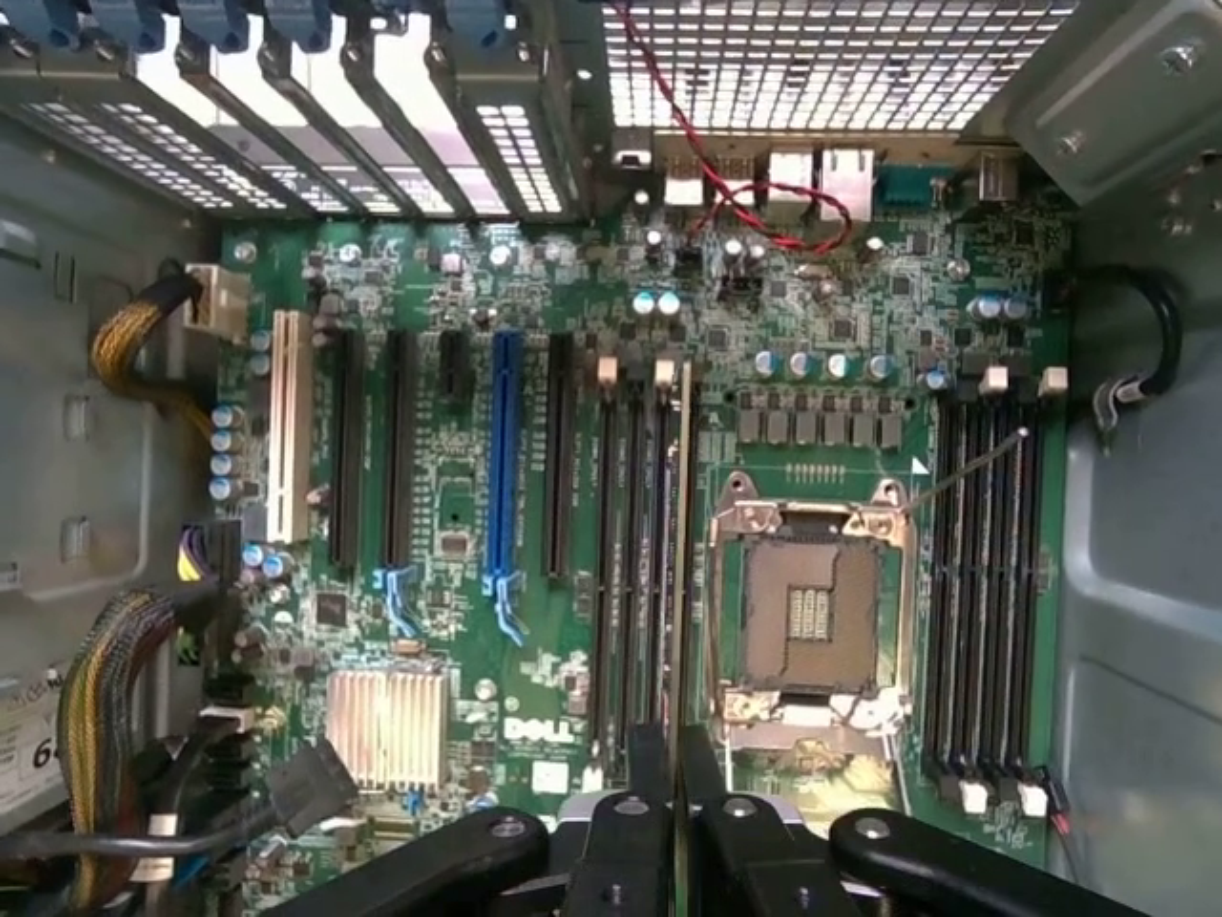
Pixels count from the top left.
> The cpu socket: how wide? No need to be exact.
8 cm
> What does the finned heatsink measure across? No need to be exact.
4 cm
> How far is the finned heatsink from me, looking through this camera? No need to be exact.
28 cm
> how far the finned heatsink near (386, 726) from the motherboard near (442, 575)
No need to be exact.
6 cm
